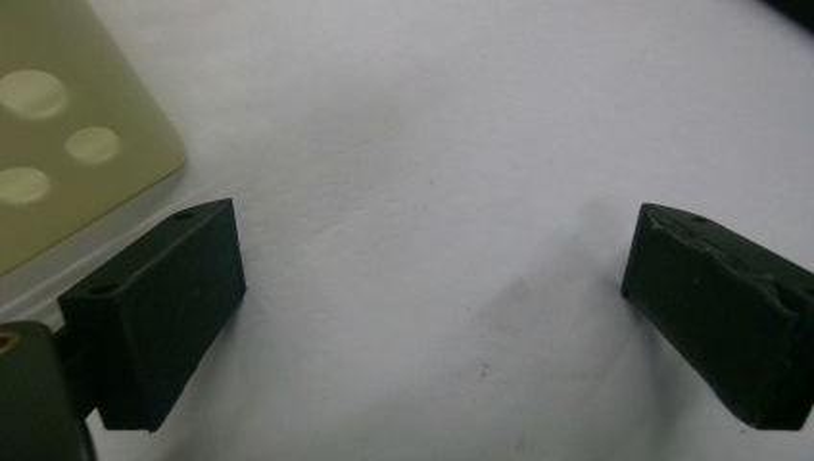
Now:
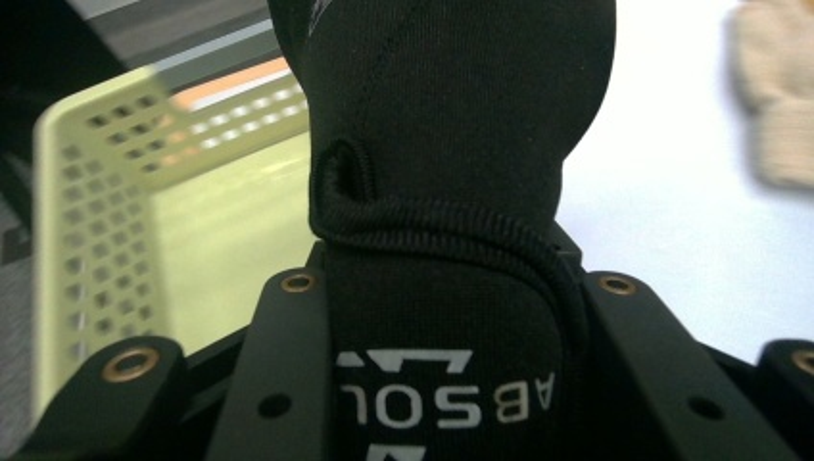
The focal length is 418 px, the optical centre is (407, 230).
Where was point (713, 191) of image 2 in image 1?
out of view
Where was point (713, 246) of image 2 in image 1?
out of view
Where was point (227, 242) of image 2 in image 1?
out of view
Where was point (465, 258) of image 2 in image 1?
moved
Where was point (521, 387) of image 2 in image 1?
out of view
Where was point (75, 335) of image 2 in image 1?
out of view
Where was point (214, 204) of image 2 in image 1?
out of view
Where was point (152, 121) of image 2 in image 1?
out of view
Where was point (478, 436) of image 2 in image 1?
moved
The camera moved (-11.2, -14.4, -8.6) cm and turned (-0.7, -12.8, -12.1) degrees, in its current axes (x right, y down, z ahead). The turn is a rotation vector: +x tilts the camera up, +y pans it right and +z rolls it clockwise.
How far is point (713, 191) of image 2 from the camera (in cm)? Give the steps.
In image 1: out of view, so can't triangulate
Depth by eye ≈ 25.9 cm
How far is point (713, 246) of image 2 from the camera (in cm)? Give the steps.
In image 1: out of view, so can't triangulate
Depth by eye ≈ 24.5 cm
